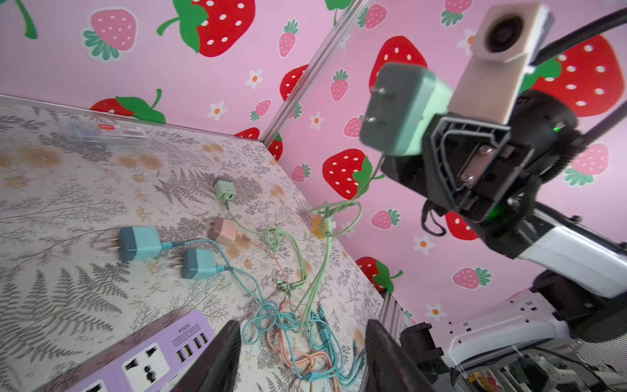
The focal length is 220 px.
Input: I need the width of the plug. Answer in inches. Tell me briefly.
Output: Just about 1.4 inches.
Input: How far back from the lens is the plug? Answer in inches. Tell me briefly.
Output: Depth: 4.4 inches.
